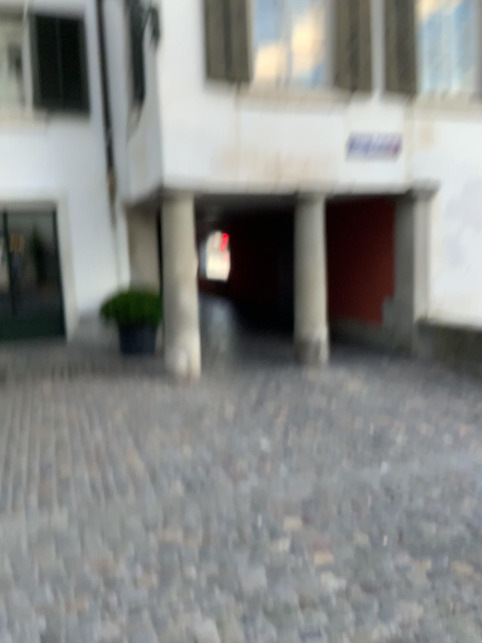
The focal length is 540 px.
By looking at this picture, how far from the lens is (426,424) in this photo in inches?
167

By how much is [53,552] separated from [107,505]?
49 centimetres

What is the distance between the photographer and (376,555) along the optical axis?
2447mm

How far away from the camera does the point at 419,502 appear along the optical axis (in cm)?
295

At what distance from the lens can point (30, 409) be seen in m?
4.47

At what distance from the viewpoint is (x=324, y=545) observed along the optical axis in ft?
8.28

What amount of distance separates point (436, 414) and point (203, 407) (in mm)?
1958

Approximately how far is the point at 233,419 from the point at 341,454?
1.02 metres

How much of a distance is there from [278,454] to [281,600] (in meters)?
1.48

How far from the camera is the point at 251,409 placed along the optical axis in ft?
15.0

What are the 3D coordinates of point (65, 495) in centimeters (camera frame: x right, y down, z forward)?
(-98, 101, 302)

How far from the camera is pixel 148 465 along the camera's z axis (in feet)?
11.2

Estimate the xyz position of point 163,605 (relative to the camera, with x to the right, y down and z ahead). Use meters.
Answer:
(-0.30, 1.13, 2.10)

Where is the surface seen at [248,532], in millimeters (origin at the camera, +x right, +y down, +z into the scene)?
(42, 1058, 2621)

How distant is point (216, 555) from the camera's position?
7.98ft

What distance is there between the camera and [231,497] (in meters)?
2.98

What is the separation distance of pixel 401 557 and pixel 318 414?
207 cm
